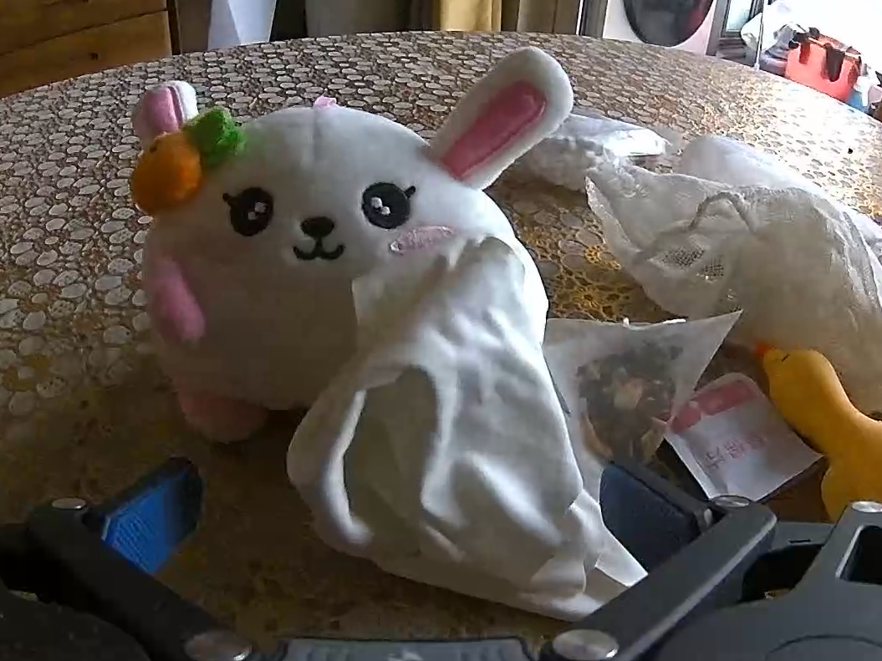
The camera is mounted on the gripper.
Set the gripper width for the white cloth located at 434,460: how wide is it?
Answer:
around 6.2 cm
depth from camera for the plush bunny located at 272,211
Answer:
around 14.4 cm
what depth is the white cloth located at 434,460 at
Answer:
around 13.0 cm
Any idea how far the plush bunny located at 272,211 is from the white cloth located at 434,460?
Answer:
around 6.8 cm
